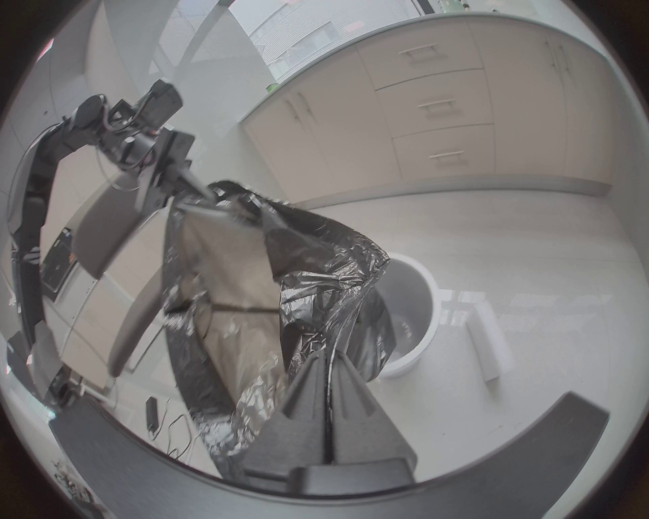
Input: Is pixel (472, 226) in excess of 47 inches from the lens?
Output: no
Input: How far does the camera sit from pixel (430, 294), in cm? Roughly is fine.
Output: 25 centimeters, roughly.
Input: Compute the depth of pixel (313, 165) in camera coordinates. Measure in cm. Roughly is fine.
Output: Depth: 95 centimeters.
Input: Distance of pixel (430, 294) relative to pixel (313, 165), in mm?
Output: Close to 951 millimeters.
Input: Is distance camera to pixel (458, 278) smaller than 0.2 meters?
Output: no
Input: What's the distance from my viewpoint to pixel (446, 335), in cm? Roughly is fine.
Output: Looks like 39 centimeters.
